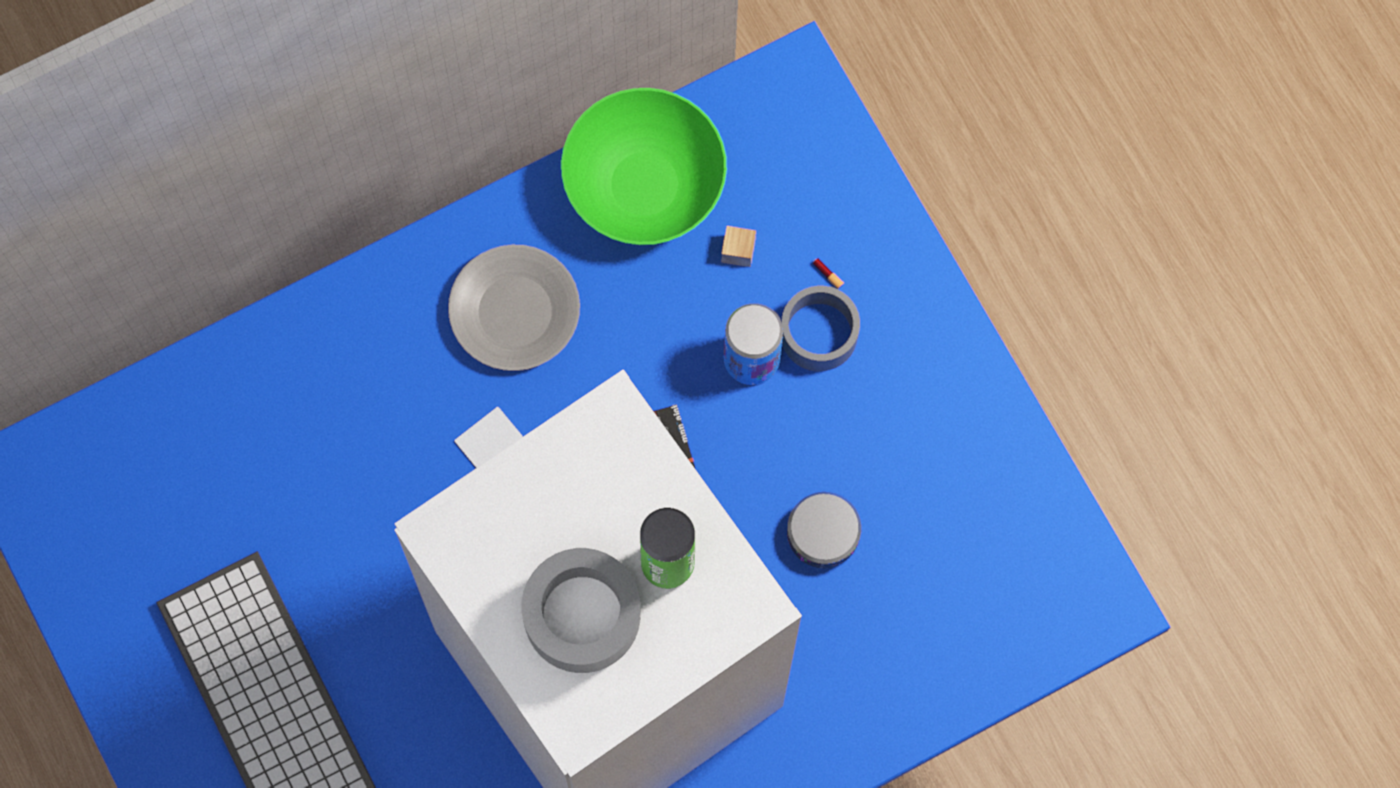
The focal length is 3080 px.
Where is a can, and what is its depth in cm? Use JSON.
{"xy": [667, 547], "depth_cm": 289.3}
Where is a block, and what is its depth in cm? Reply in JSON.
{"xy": [738, 246], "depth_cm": 363.9}
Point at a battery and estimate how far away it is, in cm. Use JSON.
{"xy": [828, 273], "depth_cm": 365.7}
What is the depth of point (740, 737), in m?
3.522
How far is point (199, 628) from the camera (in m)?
3.533
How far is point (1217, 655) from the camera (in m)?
4.287
